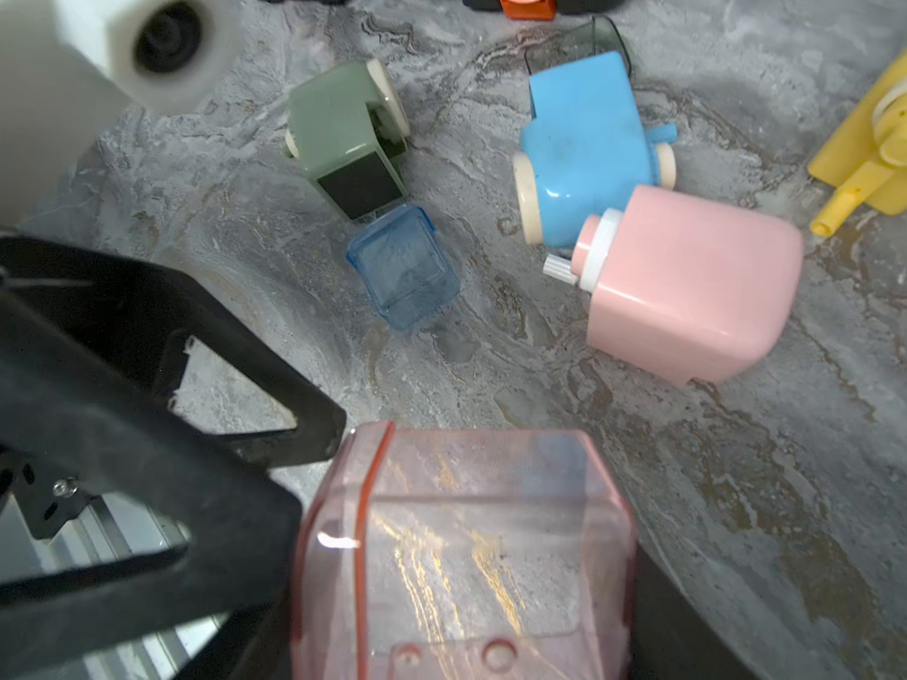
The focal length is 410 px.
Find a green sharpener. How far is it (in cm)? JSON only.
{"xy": [342, 134], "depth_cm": 24.0}
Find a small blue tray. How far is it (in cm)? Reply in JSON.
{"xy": [405, 267], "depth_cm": 24.1}
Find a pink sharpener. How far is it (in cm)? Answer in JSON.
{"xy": [690, 291], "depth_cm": 15.0}
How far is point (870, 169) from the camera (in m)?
0.187
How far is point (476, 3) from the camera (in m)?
0.319
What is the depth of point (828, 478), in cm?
18.6
